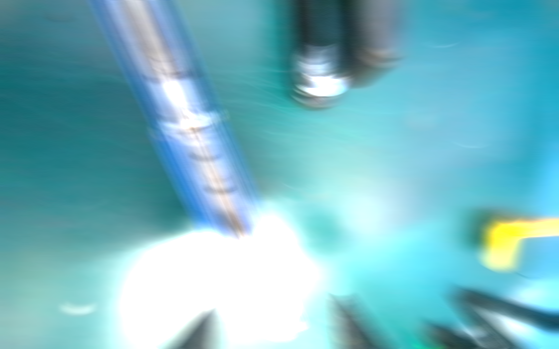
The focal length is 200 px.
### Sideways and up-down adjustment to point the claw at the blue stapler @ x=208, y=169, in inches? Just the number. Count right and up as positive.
-1.3, 2.0

